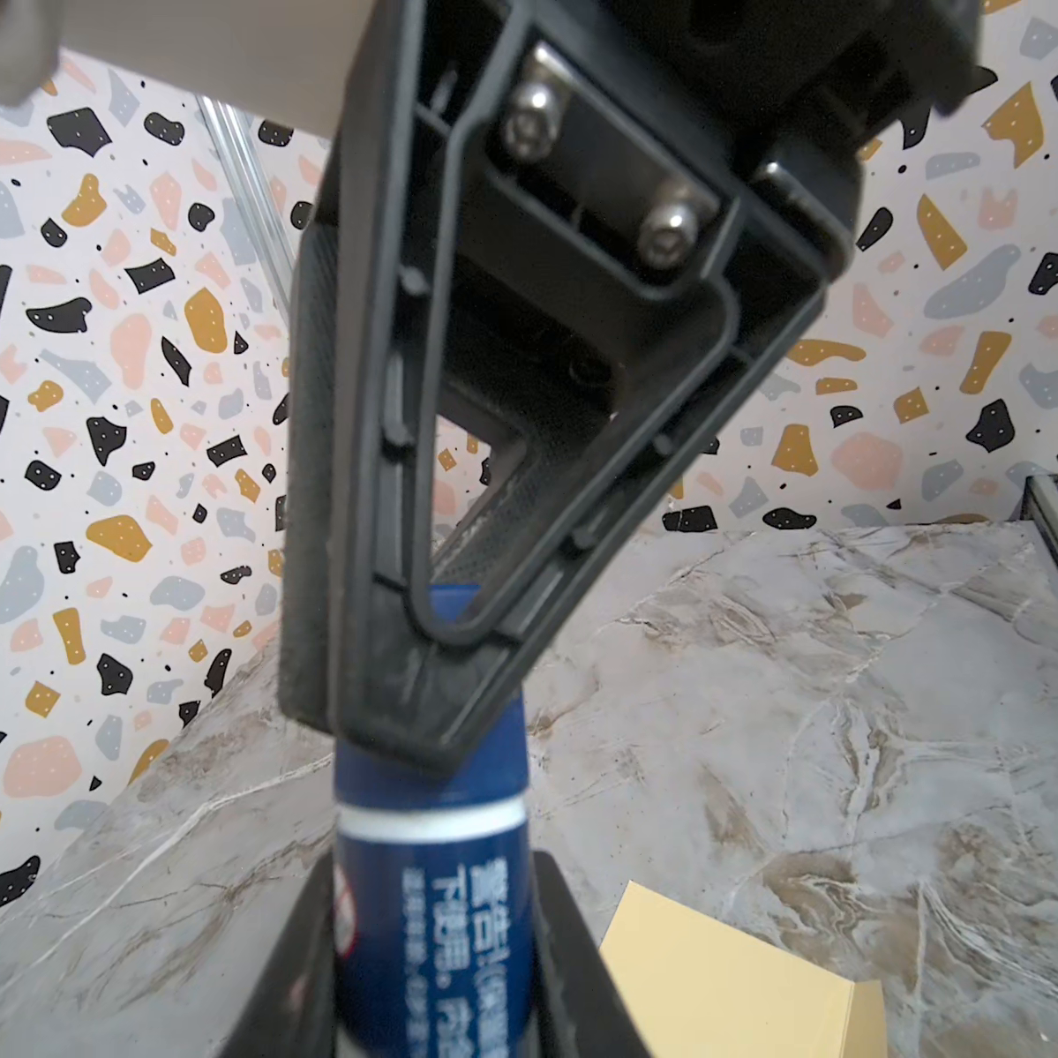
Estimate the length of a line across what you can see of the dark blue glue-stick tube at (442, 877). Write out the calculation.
Actual size ≈ 2.4 cm
Endpoints: (335, 881), (529, 875)
Apparent size = √((529 − 335)² + (881 − 875)²) = 194 px
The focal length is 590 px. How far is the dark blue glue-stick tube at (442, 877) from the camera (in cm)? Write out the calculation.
Depth = focal length × actual size ÷ apparent size = 590 × 2.4 ÷ 194 = 7.3 cm
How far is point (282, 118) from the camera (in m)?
0.099
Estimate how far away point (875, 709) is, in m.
0.387
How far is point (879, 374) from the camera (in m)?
0.540
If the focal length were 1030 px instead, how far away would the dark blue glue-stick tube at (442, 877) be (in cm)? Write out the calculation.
Depth = focal length × actual size ÷ apparent size = 1030 × 2.4 ÷ 194 = 12.7 cm
